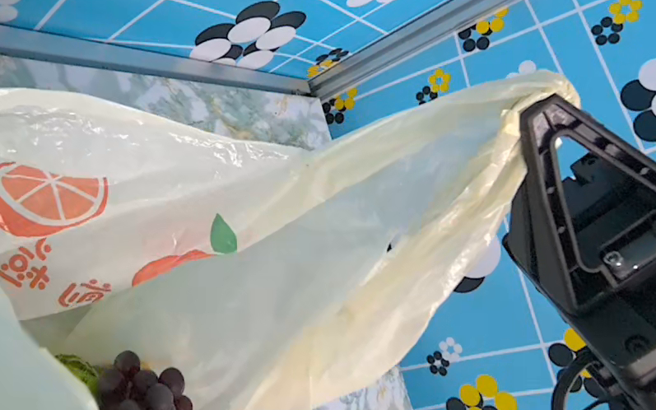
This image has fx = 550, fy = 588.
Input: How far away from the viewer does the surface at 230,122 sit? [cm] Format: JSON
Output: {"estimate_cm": 66.4}
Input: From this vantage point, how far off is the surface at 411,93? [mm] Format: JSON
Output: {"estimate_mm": 849}
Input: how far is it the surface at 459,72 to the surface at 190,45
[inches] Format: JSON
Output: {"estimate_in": 15.3}
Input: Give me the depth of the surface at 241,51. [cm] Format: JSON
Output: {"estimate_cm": 69.8}
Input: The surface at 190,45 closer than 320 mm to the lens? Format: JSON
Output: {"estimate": false}
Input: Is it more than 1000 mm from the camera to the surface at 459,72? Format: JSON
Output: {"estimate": false}
